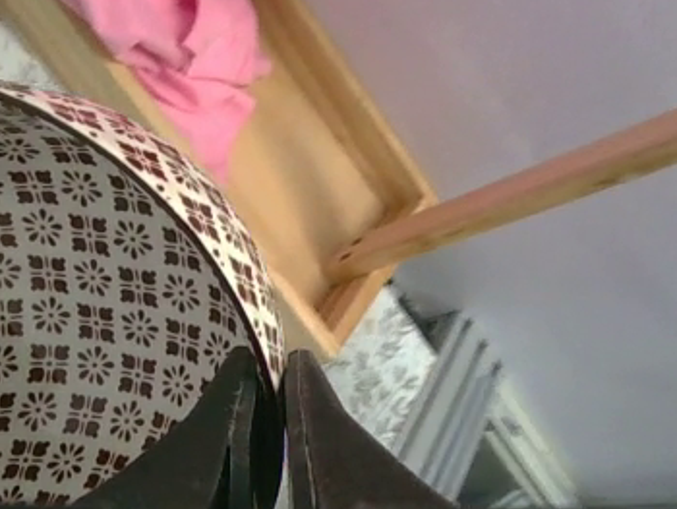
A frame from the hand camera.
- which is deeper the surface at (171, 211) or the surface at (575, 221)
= surface at (575, 221)
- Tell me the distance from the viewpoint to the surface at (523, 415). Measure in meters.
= 0.811
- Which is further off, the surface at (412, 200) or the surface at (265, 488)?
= surface at (412, 200)
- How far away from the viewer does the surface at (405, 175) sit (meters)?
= 0.709
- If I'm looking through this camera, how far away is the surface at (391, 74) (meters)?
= 0.676
